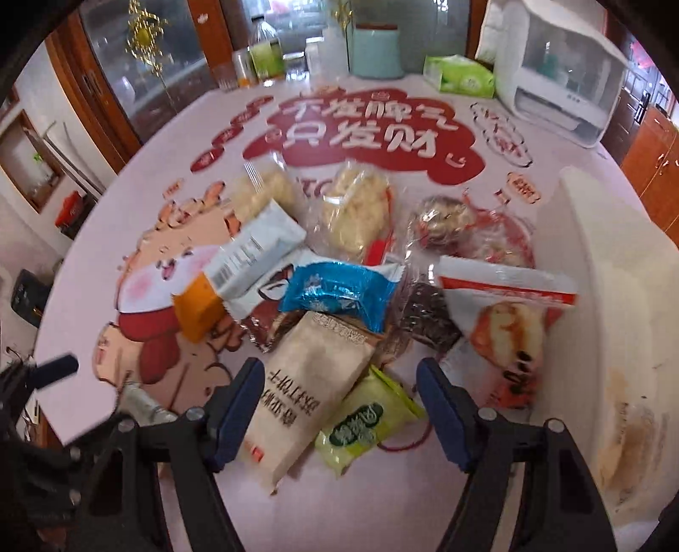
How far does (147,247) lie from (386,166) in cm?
29.7

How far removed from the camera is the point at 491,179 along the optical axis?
0.803 ft

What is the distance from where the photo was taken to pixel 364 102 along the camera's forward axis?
34.7 centimetres

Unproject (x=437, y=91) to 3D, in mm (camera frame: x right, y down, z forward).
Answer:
(189, -391, 369)

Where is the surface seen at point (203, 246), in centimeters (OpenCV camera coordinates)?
(-13.8, -4.6, 23.4)

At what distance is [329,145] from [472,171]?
177 mm

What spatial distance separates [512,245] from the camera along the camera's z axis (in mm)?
168

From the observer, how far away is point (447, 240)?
0.182m

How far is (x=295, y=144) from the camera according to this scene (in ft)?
0.977

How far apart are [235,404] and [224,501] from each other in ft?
0.440

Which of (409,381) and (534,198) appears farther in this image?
(534,198)

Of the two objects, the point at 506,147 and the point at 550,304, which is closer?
the point at 550,304

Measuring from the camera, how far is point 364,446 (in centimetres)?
13.5

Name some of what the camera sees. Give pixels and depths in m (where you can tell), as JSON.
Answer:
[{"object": "blue packet", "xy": [340, 297], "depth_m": 0.158}, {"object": "white appliance", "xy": [560, 85]}, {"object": "white box", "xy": [615, 297]}, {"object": "red-and-white packet", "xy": [505, 323], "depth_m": 0.112}, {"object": "green tissue pack", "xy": [461, 77]}, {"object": "white-and-orange packet", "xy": [246, 272], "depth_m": 0.186}]

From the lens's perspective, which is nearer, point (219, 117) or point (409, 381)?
point (409, 381)

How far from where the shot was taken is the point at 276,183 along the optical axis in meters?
0.214

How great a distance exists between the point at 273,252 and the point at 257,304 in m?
0.040

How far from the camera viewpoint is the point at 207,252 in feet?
0.753
